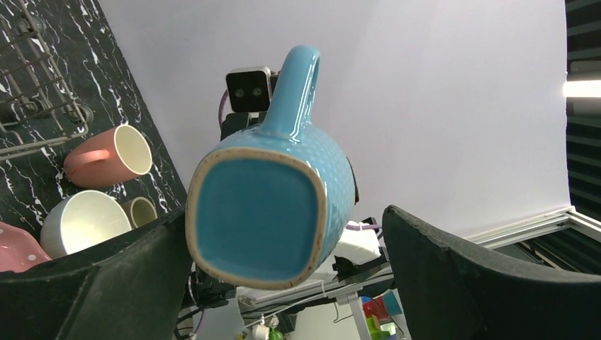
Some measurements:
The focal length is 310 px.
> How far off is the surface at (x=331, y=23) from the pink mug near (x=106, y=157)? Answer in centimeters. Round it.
Around 55 centimeters, point to point.
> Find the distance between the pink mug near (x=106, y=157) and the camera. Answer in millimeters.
That's 430 millimeters.
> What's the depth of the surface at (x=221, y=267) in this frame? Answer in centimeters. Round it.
Depth: 11 centimeters.
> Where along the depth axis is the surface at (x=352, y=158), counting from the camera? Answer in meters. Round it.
Estimated at 0.77 meters.
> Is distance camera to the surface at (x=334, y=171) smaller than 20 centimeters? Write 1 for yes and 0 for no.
1
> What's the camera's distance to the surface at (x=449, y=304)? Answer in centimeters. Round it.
8 centimeters from the camera.
